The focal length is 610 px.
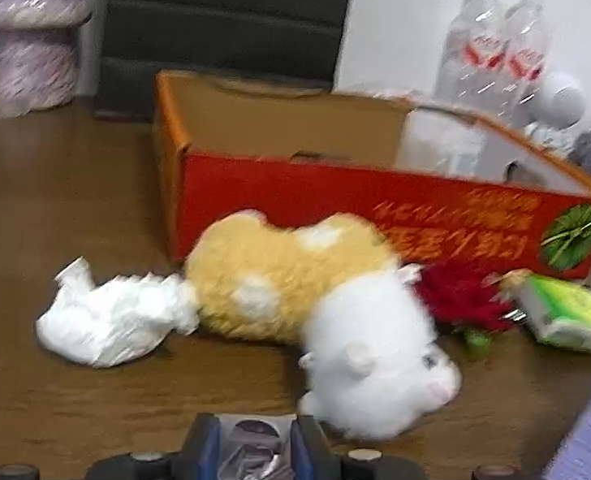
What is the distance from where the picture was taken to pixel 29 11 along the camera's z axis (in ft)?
1.80

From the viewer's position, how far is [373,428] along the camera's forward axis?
23.0cm

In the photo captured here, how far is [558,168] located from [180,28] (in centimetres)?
39.3

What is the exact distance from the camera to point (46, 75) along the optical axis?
600 millimetres

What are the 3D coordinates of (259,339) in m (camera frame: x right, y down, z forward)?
(-0.018, 0.049, 0.300)

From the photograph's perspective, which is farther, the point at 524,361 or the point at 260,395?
the point at 524,361

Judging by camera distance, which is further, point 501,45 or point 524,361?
point 501,45

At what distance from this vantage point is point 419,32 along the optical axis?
76.4 cm

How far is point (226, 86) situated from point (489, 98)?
0.40 meters

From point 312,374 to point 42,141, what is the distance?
1.298 feet

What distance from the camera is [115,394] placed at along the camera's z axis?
9.62 inches

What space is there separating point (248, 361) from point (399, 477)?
0.646 feet

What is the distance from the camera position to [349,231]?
291mm

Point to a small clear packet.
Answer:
[252,461]

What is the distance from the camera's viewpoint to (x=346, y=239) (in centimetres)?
28.6

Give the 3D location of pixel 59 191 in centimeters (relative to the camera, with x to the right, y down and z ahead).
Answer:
(-17.5, -3.8, 42.9)

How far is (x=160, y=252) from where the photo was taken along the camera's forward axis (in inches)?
14.42

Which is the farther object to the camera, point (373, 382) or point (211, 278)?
point (211, 278)
